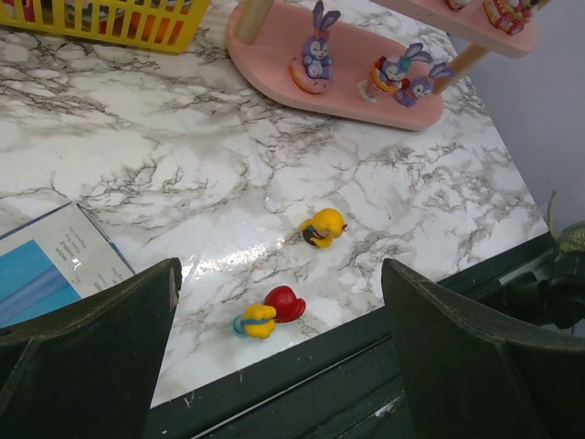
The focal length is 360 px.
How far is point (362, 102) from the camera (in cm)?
52.6
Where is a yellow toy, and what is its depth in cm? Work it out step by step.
Pixel: (325, 226)
Edge pixels: (314, 217), (334, 239)
Apparent span = √((334 - 314)² + (239 - 217)²) = 30 px
Actual span ≈ 3.4 cm
Depth = focal length × actual span / apparent span = 360 × 3.4 / 30 = 40.8 cm
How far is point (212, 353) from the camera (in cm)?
33.6
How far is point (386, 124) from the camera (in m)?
0.558
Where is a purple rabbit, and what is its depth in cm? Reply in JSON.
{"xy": [419, 89], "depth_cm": 53.9}
